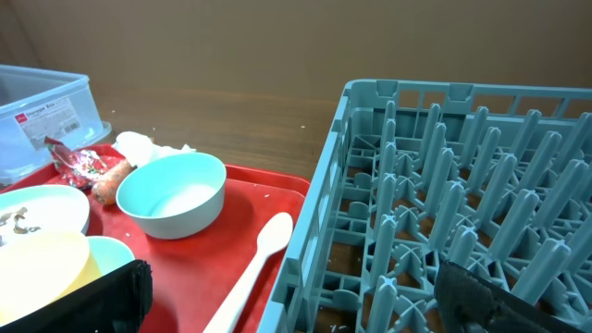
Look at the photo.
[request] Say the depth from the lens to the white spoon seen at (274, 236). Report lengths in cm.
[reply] 30.8 cm
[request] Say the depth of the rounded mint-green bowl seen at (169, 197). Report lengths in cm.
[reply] 37.9 cm
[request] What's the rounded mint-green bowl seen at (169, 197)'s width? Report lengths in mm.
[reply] 109 mm
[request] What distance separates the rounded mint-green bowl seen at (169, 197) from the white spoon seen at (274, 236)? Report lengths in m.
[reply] 0.157 m
